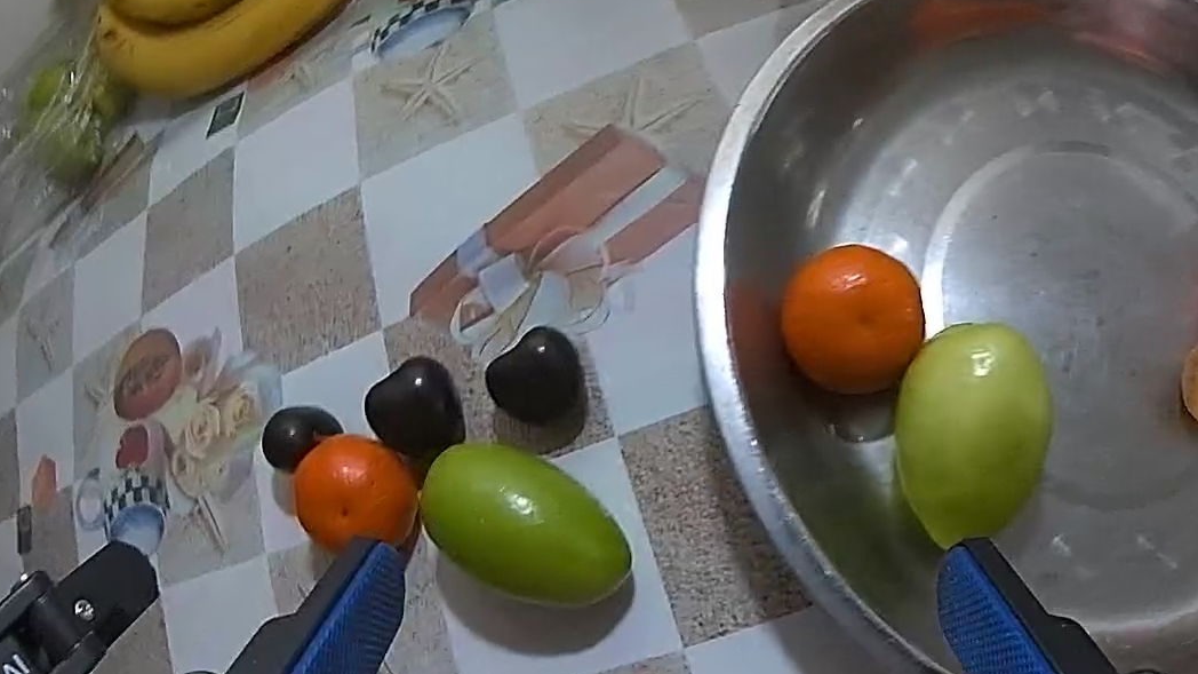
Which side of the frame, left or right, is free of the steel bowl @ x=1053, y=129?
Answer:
left
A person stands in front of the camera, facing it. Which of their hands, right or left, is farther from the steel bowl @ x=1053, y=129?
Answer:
right
